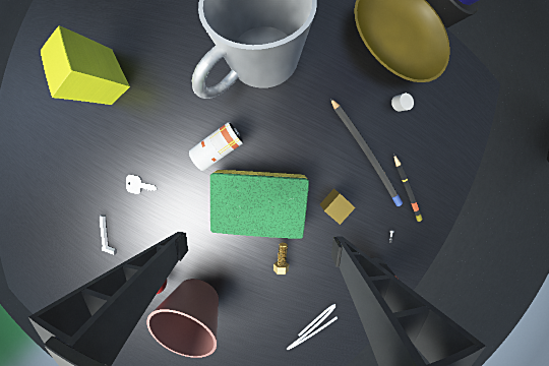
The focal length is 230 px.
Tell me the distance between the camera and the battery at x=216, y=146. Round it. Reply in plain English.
Close to 21 centimetres.
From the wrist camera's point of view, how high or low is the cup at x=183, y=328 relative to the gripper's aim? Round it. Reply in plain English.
16 centimetres down relative to the gripper axis.
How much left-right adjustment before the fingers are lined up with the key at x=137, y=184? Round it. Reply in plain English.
Close to 15 centimetres to the left.
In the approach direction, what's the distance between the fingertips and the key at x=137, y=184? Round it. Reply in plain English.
9 centimetres forward.
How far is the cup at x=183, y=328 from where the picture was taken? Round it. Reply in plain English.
24 centimetres, roughly.
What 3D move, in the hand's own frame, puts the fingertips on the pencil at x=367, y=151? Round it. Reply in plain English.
About 11 centimetres to the right, 6 centimetres up and 9 centimetres forward.
